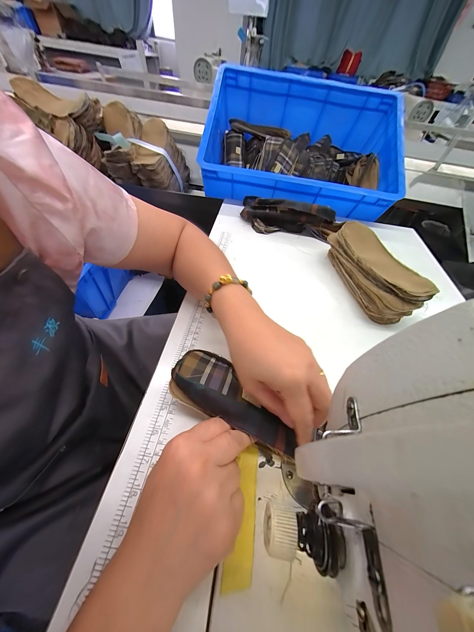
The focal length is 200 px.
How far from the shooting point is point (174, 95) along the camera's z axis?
2.292 ft

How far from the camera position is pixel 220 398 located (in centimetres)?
21.1

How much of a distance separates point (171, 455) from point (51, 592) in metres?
0.319

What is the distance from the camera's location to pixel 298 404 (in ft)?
0.596

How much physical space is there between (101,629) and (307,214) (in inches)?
22.48

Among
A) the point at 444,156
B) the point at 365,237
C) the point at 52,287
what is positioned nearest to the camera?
the point at 52,287

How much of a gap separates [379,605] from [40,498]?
416 mm

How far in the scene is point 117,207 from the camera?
22.8cm

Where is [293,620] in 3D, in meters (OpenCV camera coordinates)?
(0.044, 0.234, 0.155)

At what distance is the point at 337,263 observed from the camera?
15.98 inches

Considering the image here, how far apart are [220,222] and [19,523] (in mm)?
598

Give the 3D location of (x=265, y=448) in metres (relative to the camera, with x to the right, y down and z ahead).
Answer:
(0.031, 0.143, 0.218)

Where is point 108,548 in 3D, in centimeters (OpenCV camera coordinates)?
(-10.7, 19.4, 16.8)

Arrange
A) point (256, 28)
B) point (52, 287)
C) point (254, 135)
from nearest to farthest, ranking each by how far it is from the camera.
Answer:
point (52, 287) < point (254, 135) < point (256, 28)

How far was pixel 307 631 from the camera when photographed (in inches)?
6.02

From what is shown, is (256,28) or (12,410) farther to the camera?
(256,28)

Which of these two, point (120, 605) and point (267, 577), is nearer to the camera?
point (120, 605)

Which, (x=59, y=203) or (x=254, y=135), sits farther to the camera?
(x=254, y=135)

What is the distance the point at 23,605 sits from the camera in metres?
0.248

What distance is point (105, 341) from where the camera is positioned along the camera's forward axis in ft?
1.328

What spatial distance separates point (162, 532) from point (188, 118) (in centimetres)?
107.7

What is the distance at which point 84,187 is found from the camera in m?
0.195

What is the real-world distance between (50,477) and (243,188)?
2.212 feet
